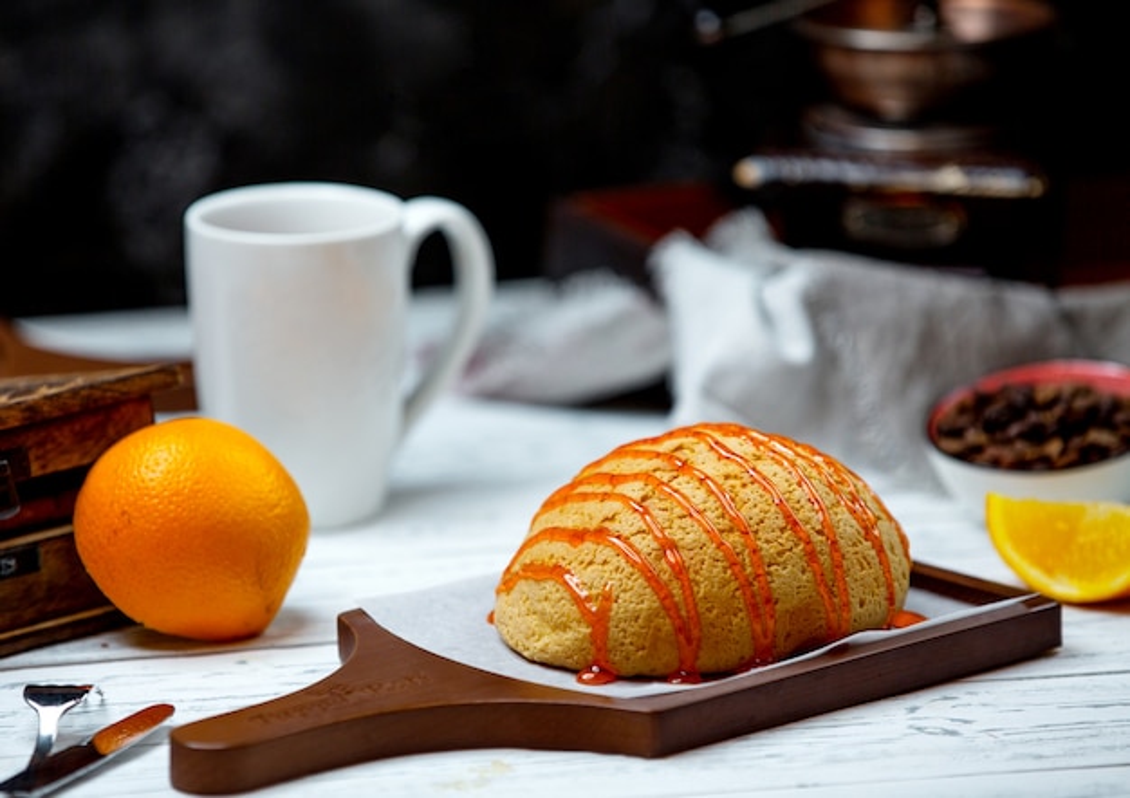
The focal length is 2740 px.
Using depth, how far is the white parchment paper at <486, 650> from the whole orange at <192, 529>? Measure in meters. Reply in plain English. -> The 3D distance between the white parchment paper at <486, 650> and the whole orange at <192, 529> comes to 0.102 m.
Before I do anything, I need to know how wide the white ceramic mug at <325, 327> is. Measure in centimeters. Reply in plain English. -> The estimated width of the white ceramic mug at <325, 327> is 12.4 cm.
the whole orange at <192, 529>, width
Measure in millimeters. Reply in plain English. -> The span of the whole orange at <192, 529> from edge to edge is 74 mm.
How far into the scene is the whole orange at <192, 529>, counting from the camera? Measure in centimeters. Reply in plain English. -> The camera sees the whole orange at <192, 529> at a depth of 87.6 cm.
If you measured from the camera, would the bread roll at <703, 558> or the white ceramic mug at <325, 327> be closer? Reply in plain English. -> Comparing how far the bread roll at <703, 558> and the white ceramic mug at <325, 327> are from the camera, the nearer is the bread roll.
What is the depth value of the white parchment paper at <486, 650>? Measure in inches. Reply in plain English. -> From where the picture was taken, the white parchment paper at <486, 650> is about 33.9 in away.
